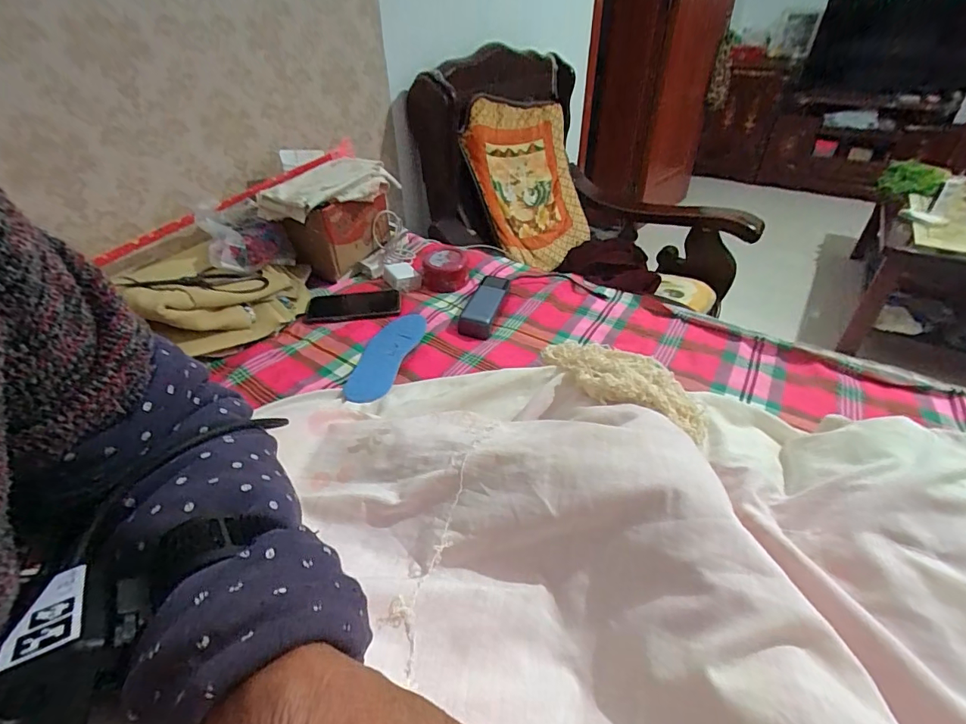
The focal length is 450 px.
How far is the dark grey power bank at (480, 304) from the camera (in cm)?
78.9
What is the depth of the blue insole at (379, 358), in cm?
67.7
